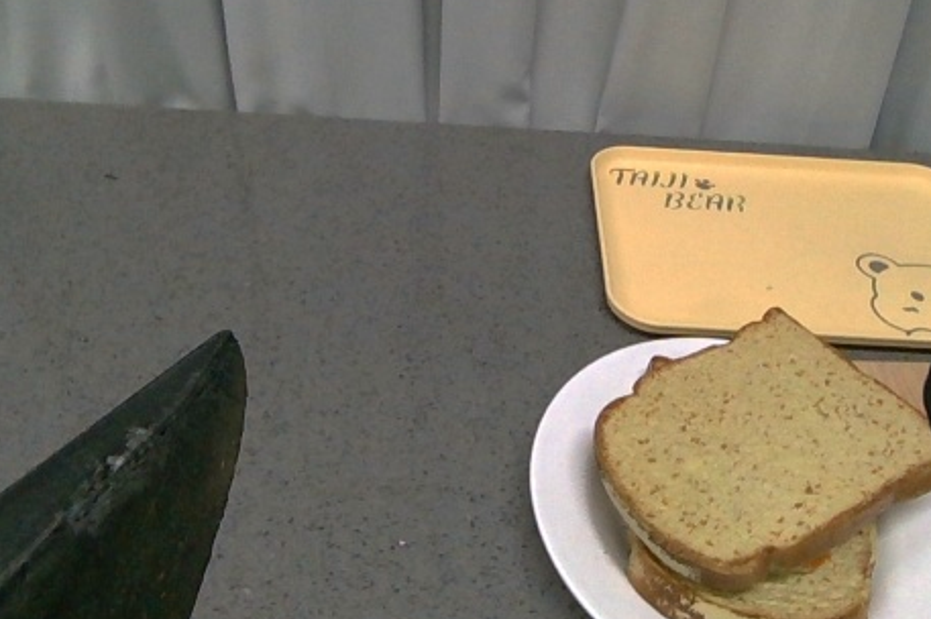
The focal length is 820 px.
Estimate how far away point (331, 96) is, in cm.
74.0
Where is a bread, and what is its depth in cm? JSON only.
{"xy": [752, 451], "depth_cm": 36.1}
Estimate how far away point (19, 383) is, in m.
0.459
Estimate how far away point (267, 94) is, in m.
0.744
